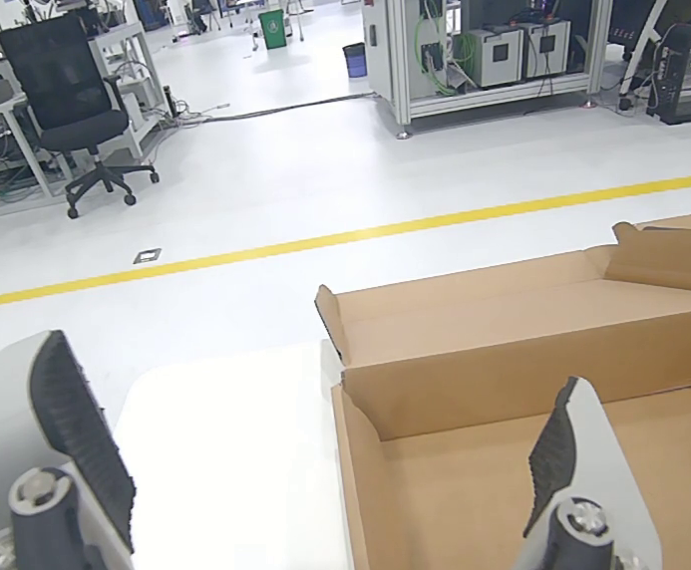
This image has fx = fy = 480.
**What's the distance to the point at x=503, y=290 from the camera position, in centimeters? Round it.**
From the viewpoint of this photo, the point at x=503, y=290 is 57 cm away.

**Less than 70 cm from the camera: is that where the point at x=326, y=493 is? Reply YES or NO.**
YES

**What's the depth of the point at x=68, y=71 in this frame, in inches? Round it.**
Seen from the camera, the point at x=68, y=71 lies at a depth of 110 in.

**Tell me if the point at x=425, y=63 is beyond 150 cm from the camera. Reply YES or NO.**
YES

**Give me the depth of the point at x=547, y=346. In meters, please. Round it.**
The depth of the point at x=547, y=346 is 0.36 m.

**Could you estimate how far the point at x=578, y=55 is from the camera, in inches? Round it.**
Seen from the camera, the point at x=578, y=55 lies at a depth of 126 in.

